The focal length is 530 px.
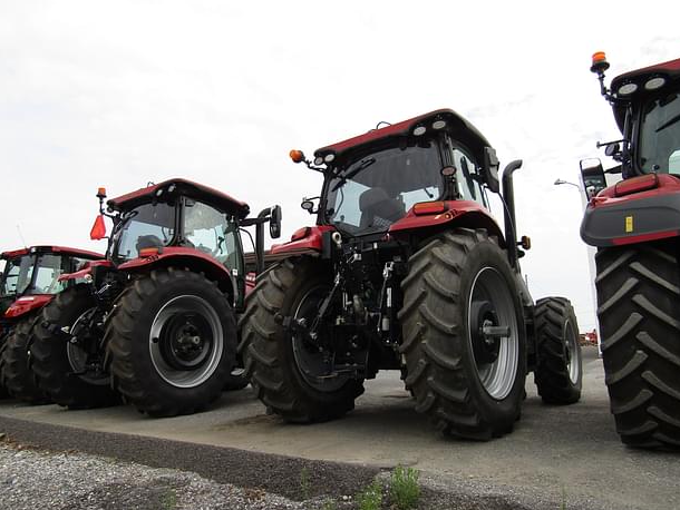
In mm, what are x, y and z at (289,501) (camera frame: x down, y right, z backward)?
(1035, -213, -2227)

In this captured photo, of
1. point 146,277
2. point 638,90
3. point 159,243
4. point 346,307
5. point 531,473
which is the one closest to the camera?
point 531,473

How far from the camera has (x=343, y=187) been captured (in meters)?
4.73

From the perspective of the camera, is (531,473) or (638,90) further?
(638,90)

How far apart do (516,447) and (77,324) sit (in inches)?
201

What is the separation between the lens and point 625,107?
3.65 meters

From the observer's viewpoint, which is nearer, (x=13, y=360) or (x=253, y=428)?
(x=253, y=428)

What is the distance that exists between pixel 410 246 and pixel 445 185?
642 mm

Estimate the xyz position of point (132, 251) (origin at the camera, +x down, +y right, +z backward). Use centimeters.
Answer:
(-5, -263, -671)

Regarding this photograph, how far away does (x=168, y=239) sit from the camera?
6.44 m

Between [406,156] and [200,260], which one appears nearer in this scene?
[406,156]

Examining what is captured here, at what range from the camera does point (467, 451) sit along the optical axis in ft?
10.1

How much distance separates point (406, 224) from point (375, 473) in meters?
1.68

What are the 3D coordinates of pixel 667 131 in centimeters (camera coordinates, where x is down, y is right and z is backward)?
(-79, 209, -340)

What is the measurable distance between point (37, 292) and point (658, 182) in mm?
8793

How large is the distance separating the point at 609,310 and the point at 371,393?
13.5 ft

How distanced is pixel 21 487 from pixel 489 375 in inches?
116

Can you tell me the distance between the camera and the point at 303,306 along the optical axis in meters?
4.30

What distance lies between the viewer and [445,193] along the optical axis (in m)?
4.12

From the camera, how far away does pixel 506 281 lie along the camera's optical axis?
3.94 metres

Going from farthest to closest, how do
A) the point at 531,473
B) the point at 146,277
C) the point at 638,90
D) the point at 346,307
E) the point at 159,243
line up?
the point at 159,243 → the point at 146,277 → the point at 346,307 → the point at 638,90 → the point at 531,473

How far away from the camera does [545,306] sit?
5178 mm

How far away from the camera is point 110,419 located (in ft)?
17.8
